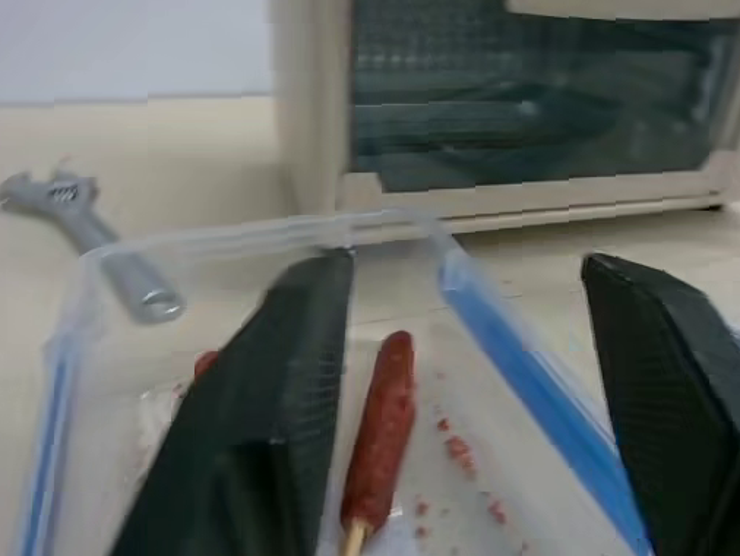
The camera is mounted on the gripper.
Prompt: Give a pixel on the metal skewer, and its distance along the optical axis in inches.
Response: I can't see the metal skewer here.

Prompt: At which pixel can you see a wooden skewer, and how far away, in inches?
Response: (x=351, y=555), 6.5in

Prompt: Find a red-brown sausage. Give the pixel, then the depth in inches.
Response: (x=382, y=417), 7.5in

